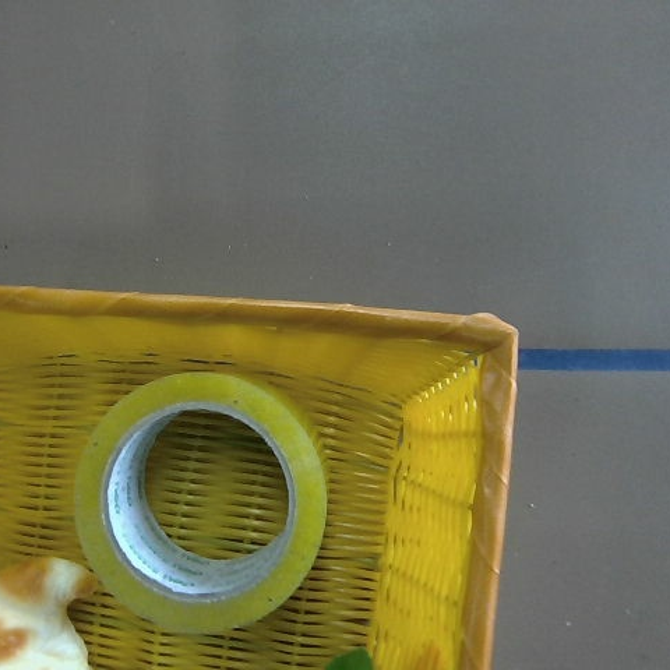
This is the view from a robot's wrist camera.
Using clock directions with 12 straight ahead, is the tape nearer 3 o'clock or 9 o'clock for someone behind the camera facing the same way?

9 o'clock

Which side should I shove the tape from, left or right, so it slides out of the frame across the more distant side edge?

left

